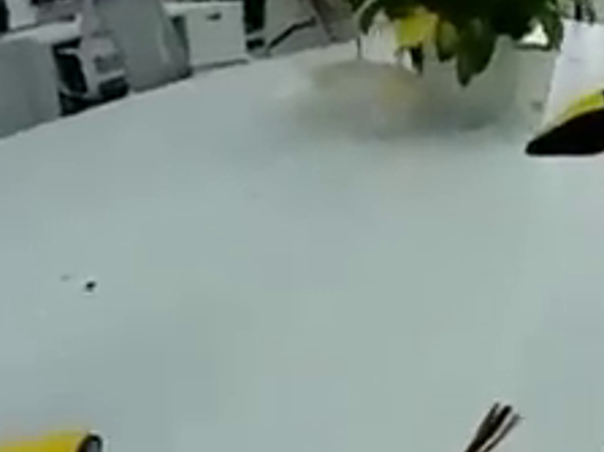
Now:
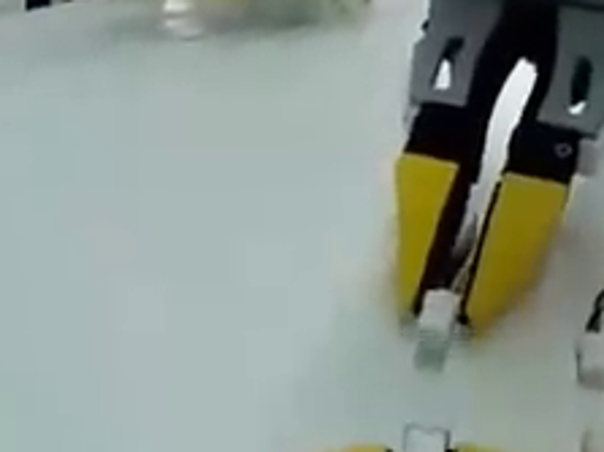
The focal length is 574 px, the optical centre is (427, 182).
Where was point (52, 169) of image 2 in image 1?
[244, 294]
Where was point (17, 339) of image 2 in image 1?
[208, 437]
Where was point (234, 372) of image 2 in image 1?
out of view
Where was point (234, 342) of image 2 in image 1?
out of view
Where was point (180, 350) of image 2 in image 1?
out of view
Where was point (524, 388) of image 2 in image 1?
out of view
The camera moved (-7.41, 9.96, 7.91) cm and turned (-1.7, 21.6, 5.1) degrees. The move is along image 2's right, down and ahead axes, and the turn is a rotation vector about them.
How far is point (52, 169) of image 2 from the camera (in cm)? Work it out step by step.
In image 1: (244, 294)
Lens distortion: too large to triangulate
Estimated depth: about 26.0 cm
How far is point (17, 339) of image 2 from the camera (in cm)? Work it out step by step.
In image 1: (208, 437)
Lens distortion: too large to triangulate
Estimated depth: about 14.4 cm
